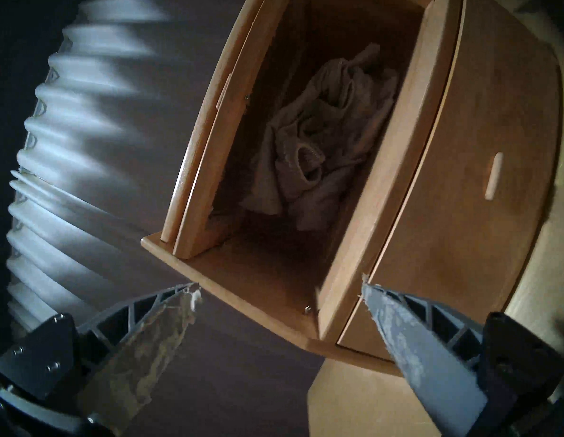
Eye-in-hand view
Along the camera's viewing axis, the spot at pixel <376, 119> is 10.0 inches out.
Comparing the spot at pixel <397, 243> with the spot at pixel <247, 225>, the nearer to the camera is the spot at pixel <397, 243>.
From where the picture was taken, the spot at pixel <169, 33> is about 41.4 inches away.
The spot at pixel <397, 243> and the spot at pixel <81, 122> are 66.6 inches apart.
